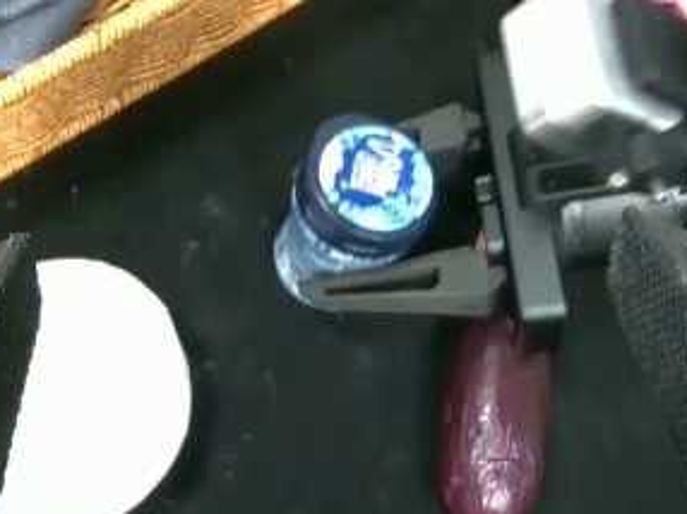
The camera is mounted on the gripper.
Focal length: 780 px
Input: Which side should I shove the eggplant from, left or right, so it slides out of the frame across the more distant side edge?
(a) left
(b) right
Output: (b)
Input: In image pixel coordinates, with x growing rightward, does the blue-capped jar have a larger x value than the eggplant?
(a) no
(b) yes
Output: (a)
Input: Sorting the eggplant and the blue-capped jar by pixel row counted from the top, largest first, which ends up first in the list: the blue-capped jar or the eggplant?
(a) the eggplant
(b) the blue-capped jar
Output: (a)
